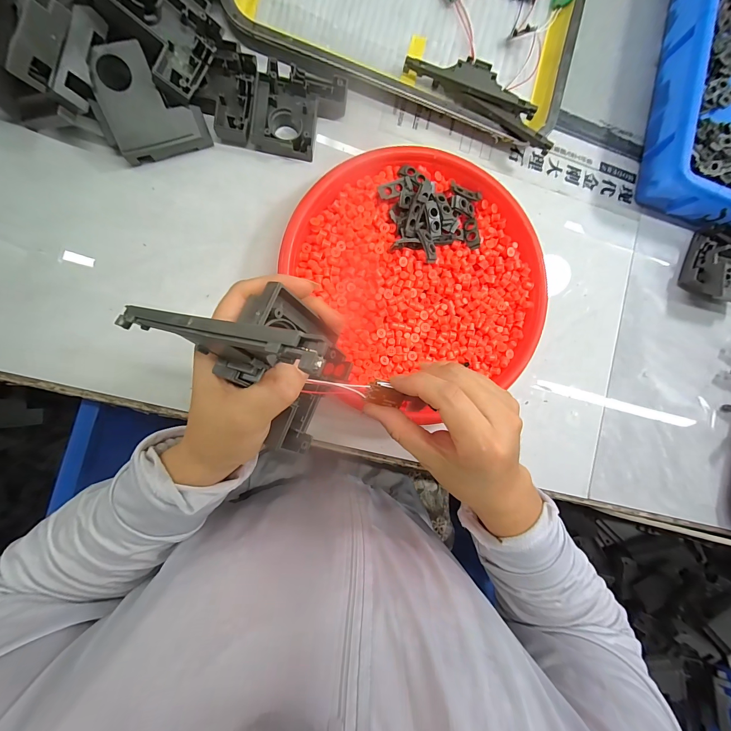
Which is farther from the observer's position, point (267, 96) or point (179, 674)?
point (267, 96)

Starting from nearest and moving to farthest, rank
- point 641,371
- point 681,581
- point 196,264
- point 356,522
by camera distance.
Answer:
point 356,522
point 196,264
point 641,371
point 681,581

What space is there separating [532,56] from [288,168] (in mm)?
293

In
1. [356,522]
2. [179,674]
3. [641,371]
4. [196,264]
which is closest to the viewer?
[179,674]

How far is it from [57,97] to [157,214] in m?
0.093

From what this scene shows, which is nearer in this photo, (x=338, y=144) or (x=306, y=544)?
(x=306, y=544)

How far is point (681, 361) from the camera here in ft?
1.264

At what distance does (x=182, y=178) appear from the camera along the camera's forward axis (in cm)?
30.6

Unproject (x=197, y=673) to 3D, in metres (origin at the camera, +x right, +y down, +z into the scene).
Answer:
(-0.074, 0.135, 0.143)

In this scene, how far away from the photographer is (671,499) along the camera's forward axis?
0.376 meters

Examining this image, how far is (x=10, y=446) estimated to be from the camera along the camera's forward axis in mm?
519

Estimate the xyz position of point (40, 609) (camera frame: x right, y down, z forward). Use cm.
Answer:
(-20.4, 15.3, 20.5)

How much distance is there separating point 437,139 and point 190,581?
435 mm

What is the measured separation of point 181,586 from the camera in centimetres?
18.4

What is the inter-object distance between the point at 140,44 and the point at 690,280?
582 millimetres

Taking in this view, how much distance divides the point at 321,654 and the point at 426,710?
0.053m

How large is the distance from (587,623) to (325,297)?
0.345 metres

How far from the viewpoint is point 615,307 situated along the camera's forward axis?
1.231ft

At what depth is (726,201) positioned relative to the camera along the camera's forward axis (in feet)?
1.128

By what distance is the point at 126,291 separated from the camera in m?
0.293

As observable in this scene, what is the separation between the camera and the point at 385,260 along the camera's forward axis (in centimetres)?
30.7

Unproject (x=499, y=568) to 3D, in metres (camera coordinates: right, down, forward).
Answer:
(0.114, 0.173, 0.278)

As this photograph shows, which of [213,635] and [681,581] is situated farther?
[681,581]
